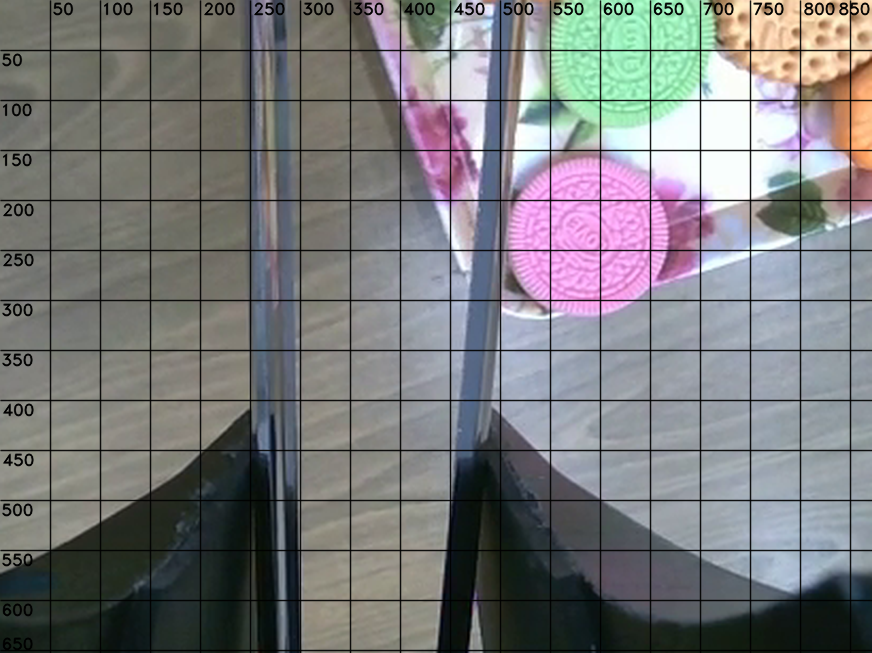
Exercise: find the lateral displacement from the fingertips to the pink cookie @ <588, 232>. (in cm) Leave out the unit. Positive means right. 6.1
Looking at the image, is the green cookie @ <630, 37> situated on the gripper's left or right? right
